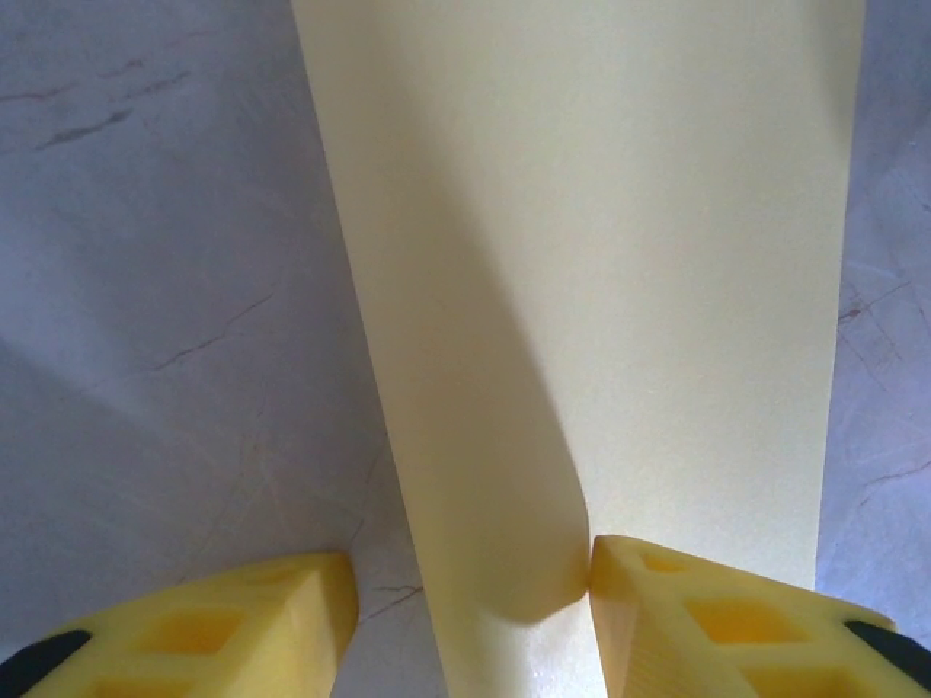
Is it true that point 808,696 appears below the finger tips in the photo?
yes
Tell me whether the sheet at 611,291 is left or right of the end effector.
right
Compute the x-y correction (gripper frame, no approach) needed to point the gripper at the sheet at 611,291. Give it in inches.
right 0.9 in; up 1.7 in
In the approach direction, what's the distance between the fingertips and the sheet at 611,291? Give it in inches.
0.6 in
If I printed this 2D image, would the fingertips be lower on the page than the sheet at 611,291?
yes
